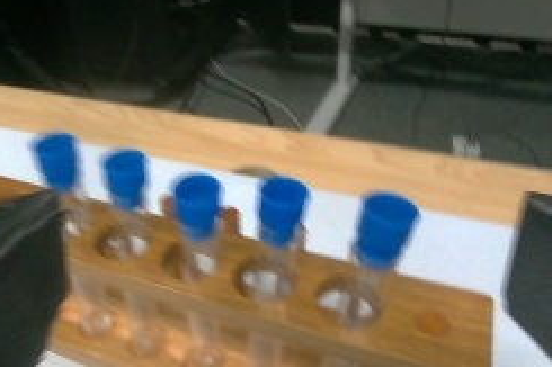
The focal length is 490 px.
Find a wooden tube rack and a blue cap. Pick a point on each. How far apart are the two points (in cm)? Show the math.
Wooden tube rack: pixel (424, 345), depth ≈ 15.1 cm
Blue cap: pixel (285, 192), depth ≈ 15.7 cm
Gap in the image plane ≈ 6.4 cm
Depth gap = 15.7 - 15.1 = 0.6 cm
Distance = √(gap in the image plane² + depth gap²) = √(6.4² + 0.6²) = 6.4 cm
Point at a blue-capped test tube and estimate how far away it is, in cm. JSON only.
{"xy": [55, 147], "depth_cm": 18.0}
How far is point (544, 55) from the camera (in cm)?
184.7
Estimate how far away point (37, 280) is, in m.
0.075
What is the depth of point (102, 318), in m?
0.243
